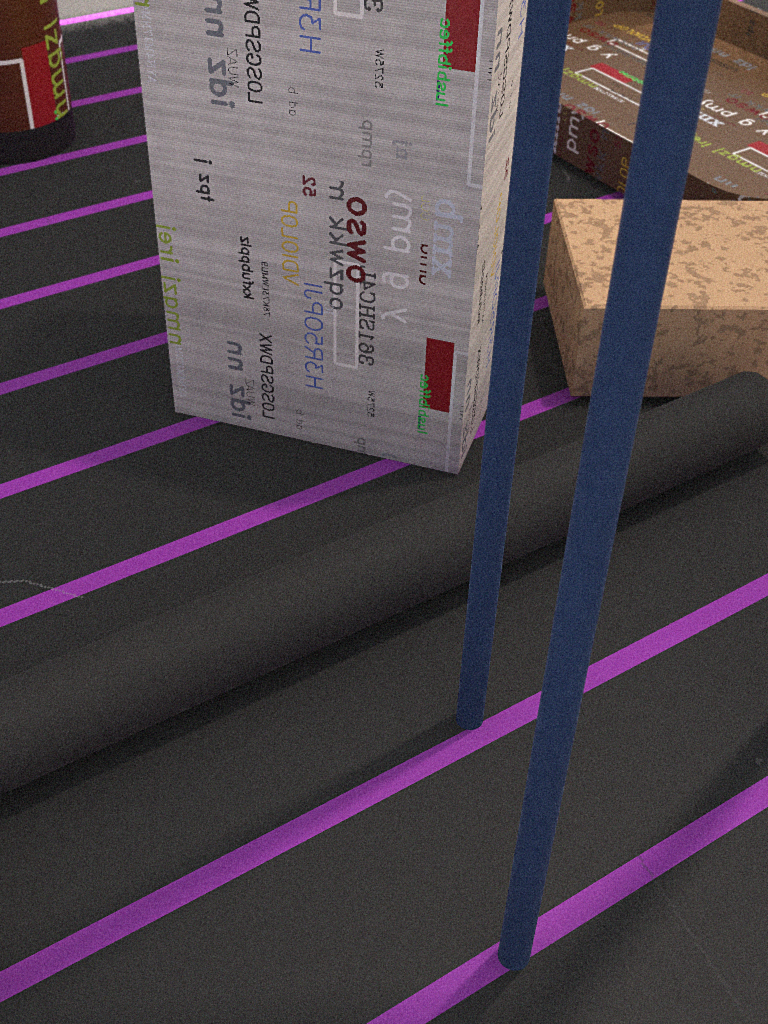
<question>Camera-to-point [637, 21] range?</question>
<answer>68.4 centimeters</answer>
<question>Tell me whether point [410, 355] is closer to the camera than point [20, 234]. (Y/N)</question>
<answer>Y</answer>
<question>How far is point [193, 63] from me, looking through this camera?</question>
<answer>33.1 centimeters</answer>
